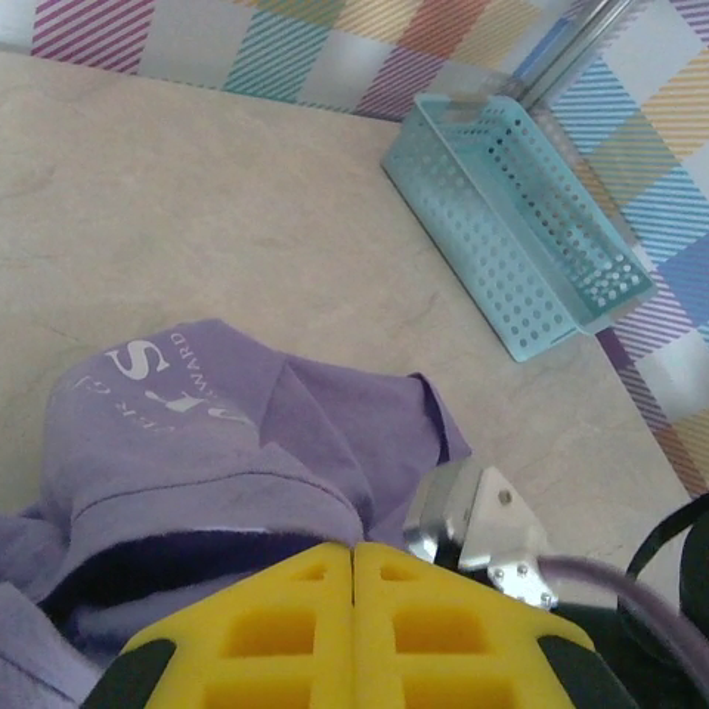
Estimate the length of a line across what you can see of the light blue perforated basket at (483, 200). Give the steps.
Real size ≈ 29.1 cm
Opposite edges: (429, 94), (592, 333)
Size in the image = √((592 − 429)² + (333 − 94)²) = 289 px
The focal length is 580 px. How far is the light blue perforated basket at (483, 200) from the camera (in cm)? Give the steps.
Distance = focal length × real size / size in the image = 580 × 29.1 / 289 = 58.4 cm
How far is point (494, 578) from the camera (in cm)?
20.1
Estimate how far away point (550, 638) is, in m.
0.06
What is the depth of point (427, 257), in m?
0.60
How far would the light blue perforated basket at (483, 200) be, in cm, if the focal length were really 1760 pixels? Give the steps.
Distance = focal length × real size / size in the image = 1760 × 29.1 / 289 = 177.2 cm
